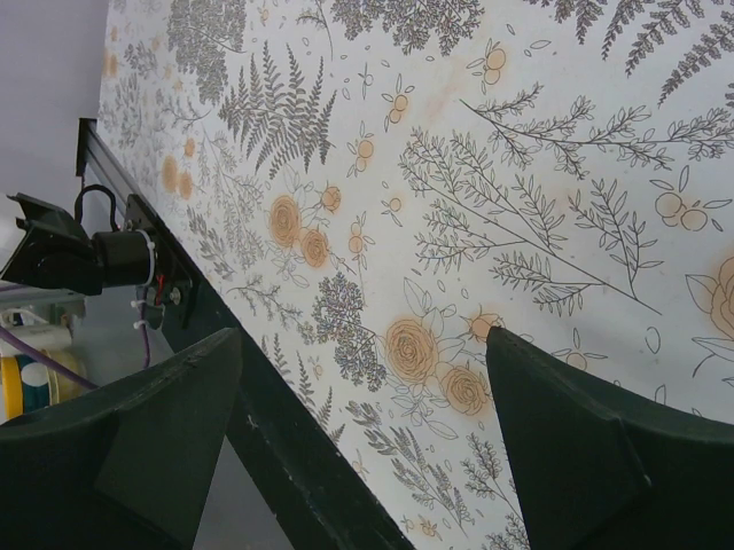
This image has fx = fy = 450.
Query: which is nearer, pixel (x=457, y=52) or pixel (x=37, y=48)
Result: Pixel (x=457, y=52).
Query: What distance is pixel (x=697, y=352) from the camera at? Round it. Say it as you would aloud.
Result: Seven inches.
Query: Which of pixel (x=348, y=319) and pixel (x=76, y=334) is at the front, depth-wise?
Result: Pixel (x=348, y=319).
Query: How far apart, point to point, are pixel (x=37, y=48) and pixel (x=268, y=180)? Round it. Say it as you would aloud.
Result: Nineteen inches.
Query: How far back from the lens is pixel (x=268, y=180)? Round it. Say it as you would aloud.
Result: Fourteen inches.
